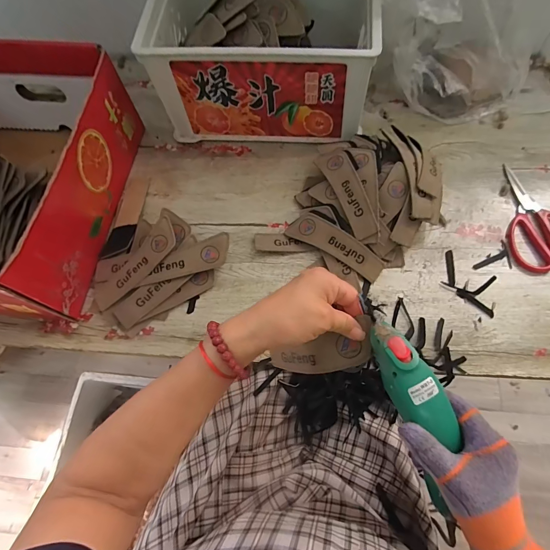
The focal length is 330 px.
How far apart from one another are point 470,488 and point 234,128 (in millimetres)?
600

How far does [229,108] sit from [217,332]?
433 mm

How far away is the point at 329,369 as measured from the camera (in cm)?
32.7

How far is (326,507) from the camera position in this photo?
0.330 meters

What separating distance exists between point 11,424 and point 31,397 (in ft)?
0.305

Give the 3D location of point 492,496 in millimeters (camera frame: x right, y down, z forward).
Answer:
(172, 175, 234)

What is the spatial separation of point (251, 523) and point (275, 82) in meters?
0.551

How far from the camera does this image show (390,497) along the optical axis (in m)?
0.384

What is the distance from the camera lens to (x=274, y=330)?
26.8 cm

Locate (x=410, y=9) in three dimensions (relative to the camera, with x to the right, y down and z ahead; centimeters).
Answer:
(19.1, -36.4, 47.8)

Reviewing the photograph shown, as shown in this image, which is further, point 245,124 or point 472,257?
point 245,124

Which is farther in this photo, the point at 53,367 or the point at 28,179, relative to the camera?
the point at 53,367

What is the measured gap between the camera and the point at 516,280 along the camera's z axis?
0.455 metres

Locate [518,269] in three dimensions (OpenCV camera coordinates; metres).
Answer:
(0.359, -0.006, 0.462)

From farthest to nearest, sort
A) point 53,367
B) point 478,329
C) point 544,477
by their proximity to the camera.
point 53,367
point 544,477
point 478,329

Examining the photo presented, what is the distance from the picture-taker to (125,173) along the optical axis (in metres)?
0.599

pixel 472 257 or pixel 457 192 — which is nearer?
pixel 472 257

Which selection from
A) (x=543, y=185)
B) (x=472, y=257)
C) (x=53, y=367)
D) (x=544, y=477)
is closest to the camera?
(x=472, y=257)

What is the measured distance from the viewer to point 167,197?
58.1 cm

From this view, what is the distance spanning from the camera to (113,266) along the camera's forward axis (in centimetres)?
50.7

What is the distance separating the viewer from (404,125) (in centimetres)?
60.3

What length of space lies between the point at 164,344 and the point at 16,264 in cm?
19.0

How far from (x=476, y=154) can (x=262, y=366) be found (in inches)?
19.81
